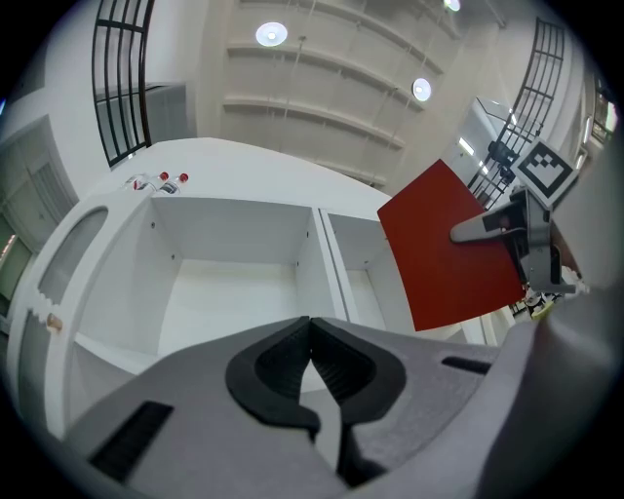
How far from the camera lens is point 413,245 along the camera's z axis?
0.723 ft

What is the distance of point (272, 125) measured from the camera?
3220 mm

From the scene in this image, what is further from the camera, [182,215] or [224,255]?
[224,255]

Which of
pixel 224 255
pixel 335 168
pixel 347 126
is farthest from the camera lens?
pixel 335 168

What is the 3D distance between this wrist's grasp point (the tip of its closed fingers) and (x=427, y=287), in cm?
19.0

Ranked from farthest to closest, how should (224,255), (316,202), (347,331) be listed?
(316,202) → (224,255) → (347,331)

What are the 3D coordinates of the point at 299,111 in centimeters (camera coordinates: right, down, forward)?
(-33.3, -354.2, 303.6)

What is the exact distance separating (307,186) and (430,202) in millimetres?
882

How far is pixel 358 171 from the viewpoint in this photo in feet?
14.934

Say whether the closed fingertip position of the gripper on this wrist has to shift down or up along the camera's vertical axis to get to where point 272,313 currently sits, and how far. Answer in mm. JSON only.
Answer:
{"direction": "down", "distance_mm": 132}

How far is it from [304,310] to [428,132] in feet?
17.856

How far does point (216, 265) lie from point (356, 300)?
48.0 centimetres

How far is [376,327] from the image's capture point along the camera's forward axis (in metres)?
0.432

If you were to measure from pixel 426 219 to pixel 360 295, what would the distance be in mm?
364

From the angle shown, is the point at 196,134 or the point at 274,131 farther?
the point at 274,131

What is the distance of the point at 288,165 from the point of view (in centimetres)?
117.7

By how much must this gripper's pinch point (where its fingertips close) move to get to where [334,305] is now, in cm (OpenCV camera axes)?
(2.2, 2.6, 8.3)

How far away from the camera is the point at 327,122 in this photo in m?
3.333

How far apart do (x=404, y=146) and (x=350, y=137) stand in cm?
193.6

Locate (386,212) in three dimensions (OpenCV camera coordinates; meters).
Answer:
(0.147, -0.069, 0.273)

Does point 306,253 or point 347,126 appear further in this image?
point 347,126

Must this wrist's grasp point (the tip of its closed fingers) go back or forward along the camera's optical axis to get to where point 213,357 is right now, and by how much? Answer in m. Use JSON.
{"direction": "back", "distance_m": 0.058}

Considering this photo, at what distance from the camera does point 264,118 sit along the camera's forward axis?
3.052 m

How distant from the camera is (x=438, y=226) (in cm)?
19.3

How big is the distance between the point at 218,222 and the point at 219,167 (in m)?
0.922

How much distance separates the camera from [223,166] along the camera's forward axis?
3.068ft

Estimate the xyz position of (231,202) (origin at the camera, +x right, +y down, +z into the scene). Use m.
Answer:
(-0.176, -0.099, 0.291)
